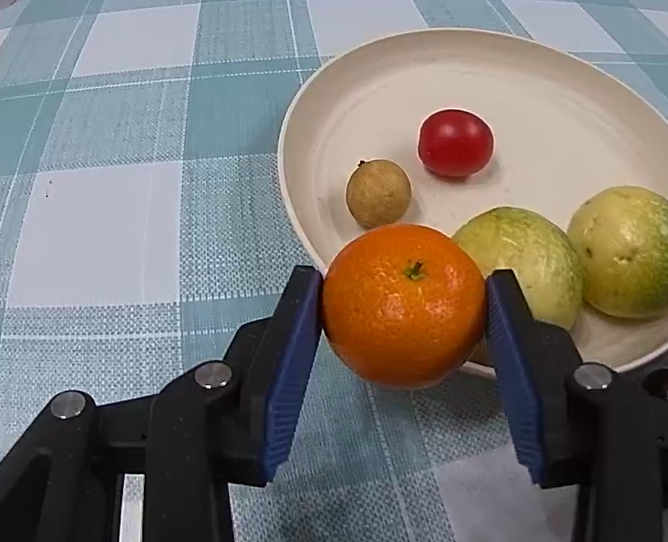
Question: What's the spatial distance between the spot at pixel (453, 50) and the red tomato @ (455, 143)? Measure in centimetres. A rough figure will do. Number only.
Answer: 10

Question: From the camera's point of view, is the dark fruit @ (664, 383) more than 40 centimeters away? True or false?
Answer: False

Question: How long would a straight line from the dark fruit @ (664, 383) to the cream plate @ (579, 98) be? Measure in centimetres. A rough figure will do. Number only.
Answer: 18

